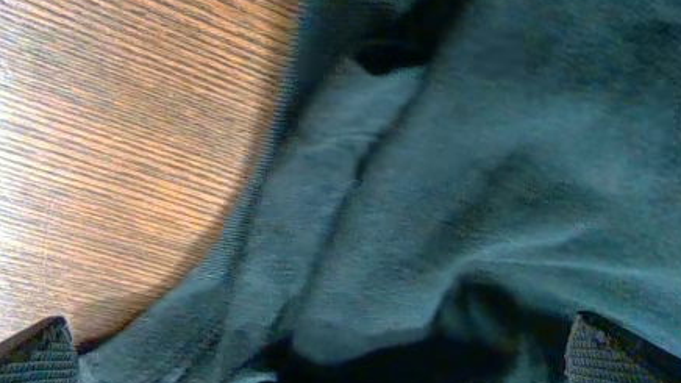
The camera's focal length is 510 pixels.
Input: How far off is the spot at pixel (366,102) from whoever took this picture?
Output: approx. 125 mm
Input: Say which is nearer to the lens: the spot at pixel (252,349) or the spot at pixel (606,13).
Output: the spot at pixel (606,13)
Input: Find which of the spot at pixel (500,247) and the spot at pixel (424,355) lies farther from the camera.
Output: the spot at pixel (424,355)
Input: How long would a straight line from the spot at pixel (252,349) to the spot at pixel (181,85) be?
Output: approx. 97 mm
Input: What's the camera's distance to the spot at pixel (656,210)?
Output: approx. 152 mm
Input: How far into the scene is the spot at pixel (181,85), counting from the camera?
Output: approx. 120 mm
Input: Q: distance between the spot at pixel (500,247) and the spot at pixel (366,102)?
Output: approx. 64 mm
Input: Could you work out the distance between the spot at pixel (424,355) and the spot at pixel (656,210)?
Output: approx. 90 mm
